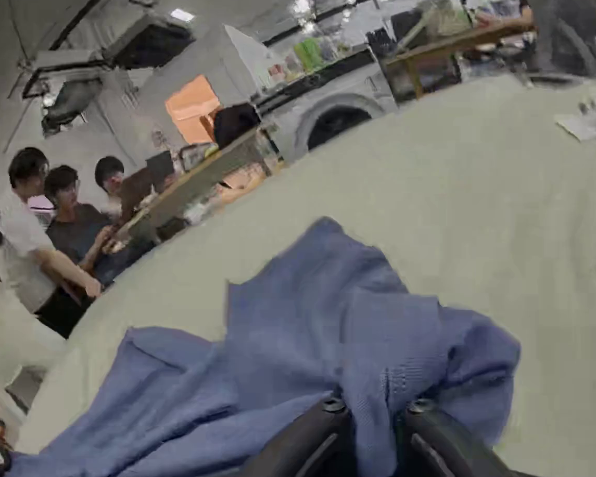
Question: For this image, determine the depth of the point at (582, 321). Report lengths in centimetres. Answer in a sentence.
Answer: From the lens, the point at (582, 321) is about 11.2 centimetres away.

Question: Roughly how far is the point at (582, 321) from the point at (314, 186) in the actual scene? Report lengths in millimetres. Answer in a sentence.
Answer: From the point at (582, 321) to the point at (314, 186) it is 557 millimetres.

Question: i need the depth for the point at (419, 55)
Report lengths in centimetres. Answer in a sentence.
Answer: In camera coordinates, the point at (419, 55) has a depth of 107.3 centimetres.

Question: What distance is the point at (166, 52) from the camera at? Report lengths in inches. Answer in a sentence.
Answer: The distance between the lens and the point at (166, 52) is 193.5 inches.

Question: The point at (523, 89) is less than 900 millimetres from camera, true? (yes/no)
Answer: Yes

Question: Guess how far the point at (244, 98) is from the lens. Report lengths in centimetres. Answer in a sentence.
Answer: The z-distance from the camera to the point at (244, 98) is 572.0 centimetres.

